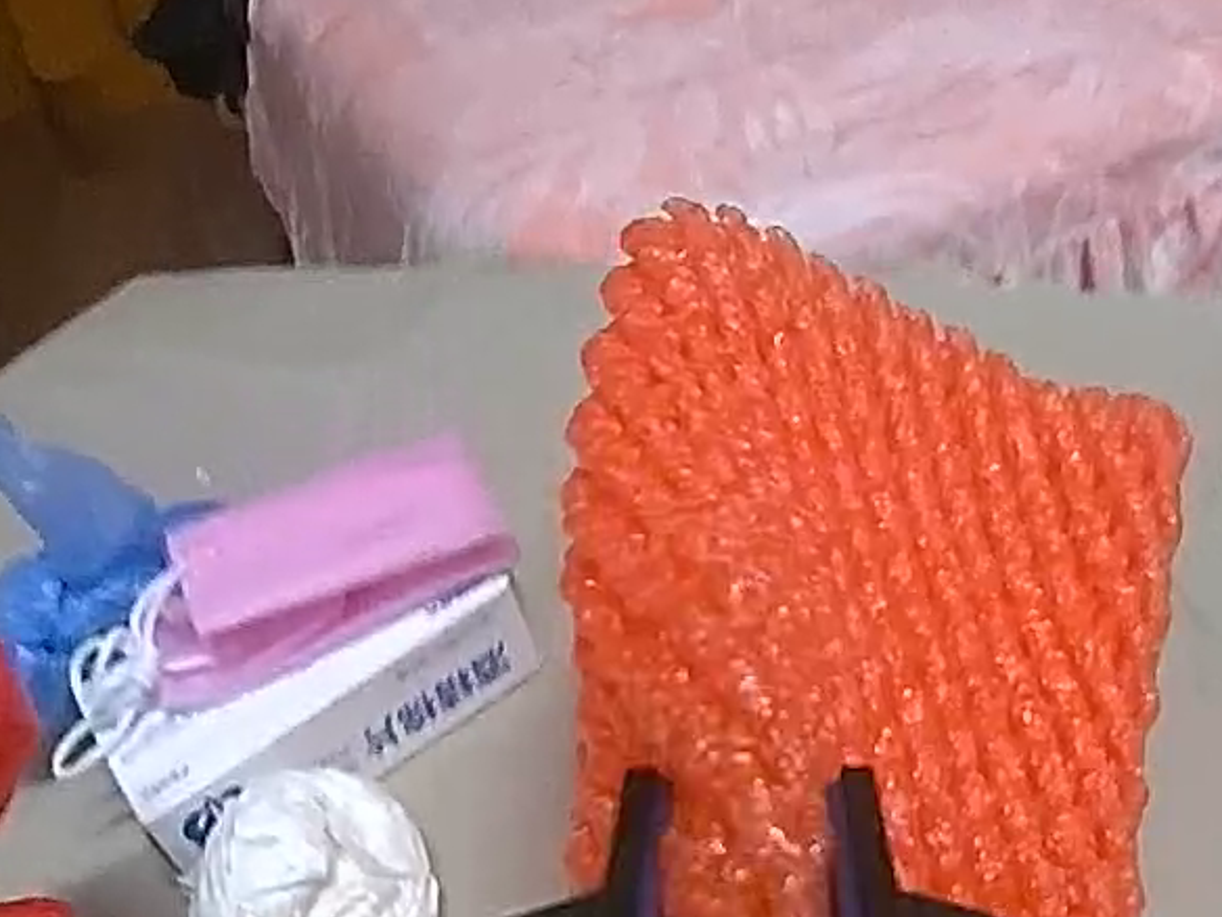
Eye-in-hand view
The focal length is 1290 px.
From which side should air be blown at the pink pack to move it toward the photo's middle, left or right?
1. right
2. left
2
If one arm comes in from the left edge of the photo and another from the right, which arm is nearer to the pink pack, right or left?
1. right
2. left
2
